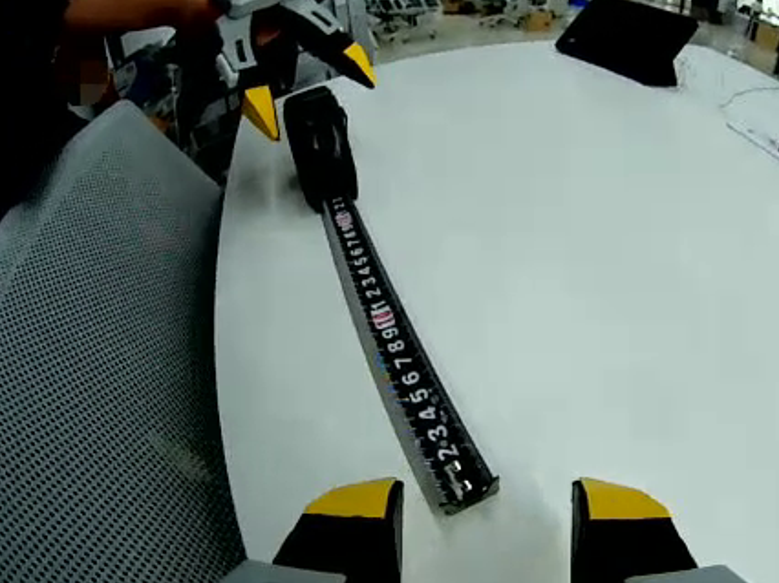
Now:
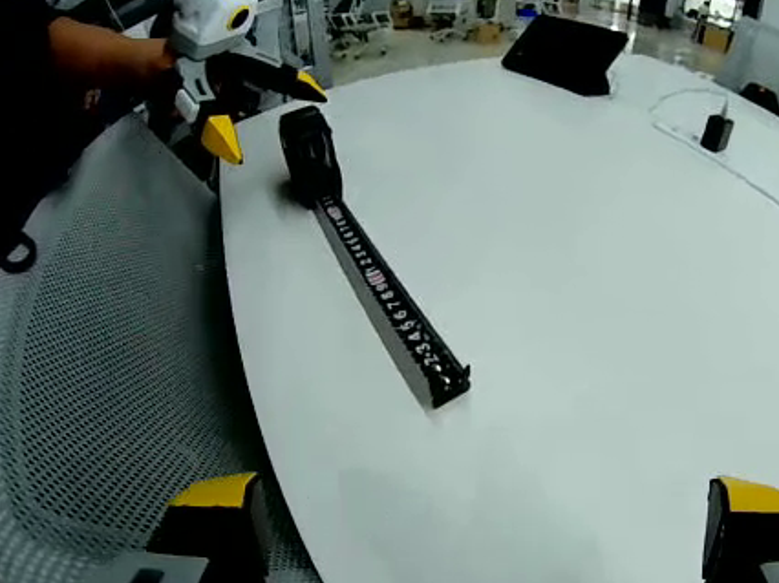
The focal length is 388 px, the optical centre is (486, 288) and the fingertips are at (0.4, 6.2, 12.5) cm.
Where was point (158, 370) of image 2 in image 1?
[133, 404]
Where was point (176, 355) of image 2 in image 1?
[154, 387]
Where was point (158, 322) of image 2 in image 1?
[132, 351]
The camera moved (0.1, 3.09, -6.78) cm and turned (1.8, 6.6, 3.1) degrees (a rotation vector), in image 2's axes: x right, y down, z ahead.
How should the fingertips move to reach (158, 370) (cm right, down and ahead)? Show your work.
Same point in image 1: (133, 404)
Lens distortion: too large to triangulate
Depth ≈ 17.8 cm
Right of the camera ≈ -21.0 cm
Down from the camera ≈ 5.2 cm
Offset = (right, down, depth) − fingertips = (-21.0, 5.2, 17.8) − (0.4, 6.2, 12.5) = (-21.4, -1.0, 5.3) cm
If I closed now, would that point be between the fingertips? no
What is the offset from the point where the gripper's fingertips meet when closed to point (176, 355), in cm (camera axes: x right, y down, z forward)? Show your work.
Same point in image 1: (154, 387)
Lens distortion: too large to triangulate
Depth ≈ 20.2 cm
Right of the camera ≈ -21.4 cm
Down from the camera ≈ 4.6 cm
Offset = (right, down, depth) − fingertips = (-21.4, 4.6, 20.2) − (0.4, 6.2, 12.5) = (-21.8, -1.6, 7.7) cm
If I closed now, would that point be between the fingertips? no
